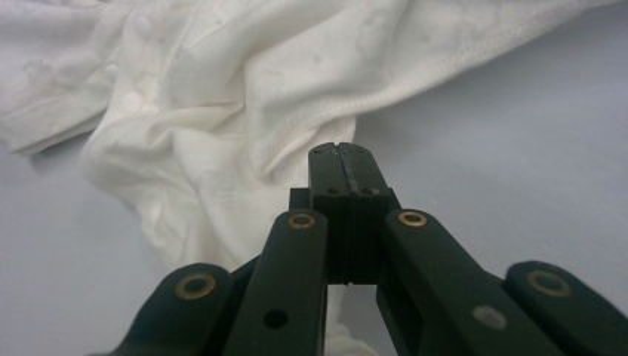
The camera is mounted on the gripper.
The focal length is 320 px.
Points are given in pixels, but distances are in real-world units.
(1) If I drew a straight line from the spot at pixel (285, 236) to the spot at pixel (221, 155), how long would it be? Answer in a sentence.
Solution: The spot at pixel (221, 155) lies at a distance from the spot at pixel (285, 236) of about 0.074 metres.
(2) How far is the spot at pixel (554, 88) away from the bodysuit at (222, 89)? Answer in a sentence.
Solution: The spot at pixel (554, 88) and the bodysuit at (222, 89) sit about 0.135 metres from each other.
